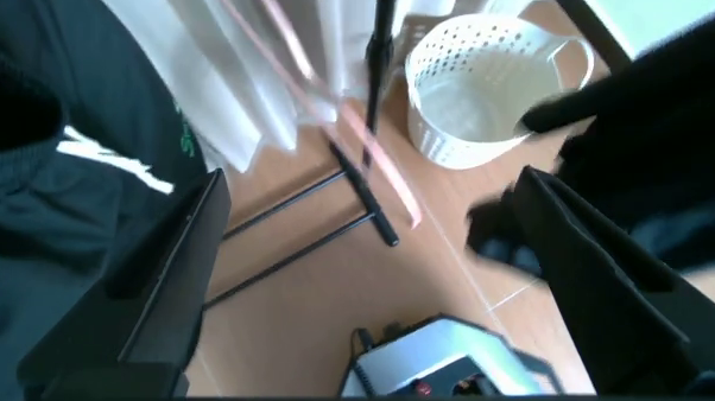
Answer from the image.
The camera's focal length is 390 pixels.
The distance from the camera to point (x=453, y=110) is 1336 mm.
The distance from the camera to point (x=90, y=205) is 339 mm.
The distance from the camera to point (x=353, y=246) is 1252 mm.
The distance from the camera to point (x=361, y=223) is 1266 mm.
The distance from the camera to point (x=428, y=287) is 1225 mm.
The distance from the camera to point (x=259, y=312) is 1203 mm.
